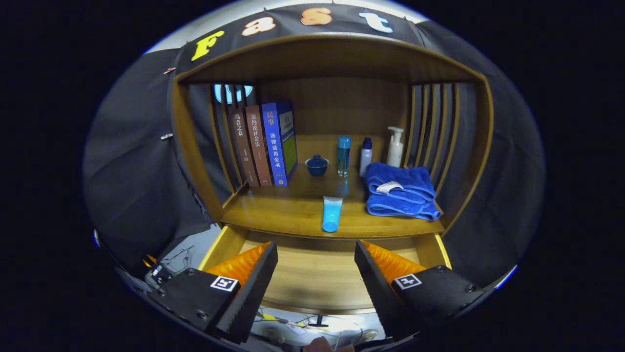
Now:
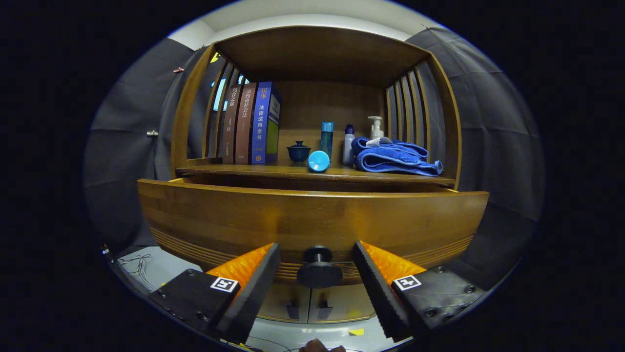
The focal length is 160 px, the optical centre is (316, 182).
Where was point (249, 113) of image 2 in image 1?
[262, 141]
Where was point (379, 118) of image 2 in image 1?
[400, 130]
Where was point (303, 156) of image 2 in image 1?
[321, 172]
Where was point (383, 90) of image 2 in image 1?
[409, 86]
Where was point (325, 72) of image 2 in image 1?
[339, 72]
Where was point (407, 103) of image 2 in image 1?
[434, 121]
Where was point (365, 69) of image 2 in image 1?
[388, 72]
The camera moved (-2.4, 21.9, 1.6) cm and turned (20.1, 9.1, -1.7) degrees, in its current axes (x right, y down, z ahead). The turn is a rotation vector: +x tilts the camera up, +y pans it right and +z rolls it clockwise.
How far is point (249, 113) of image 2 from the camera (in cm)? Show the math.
In image 1: (262, 141)
Lens distortion: too large to triangulate
Estimated depth ≈ 35.6 cm
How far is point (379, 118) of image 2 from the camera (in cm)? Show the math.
In image 1: (400, 130)
Lens distortion: too large to triangulate
Estimated depth ≈ 43.3 cm
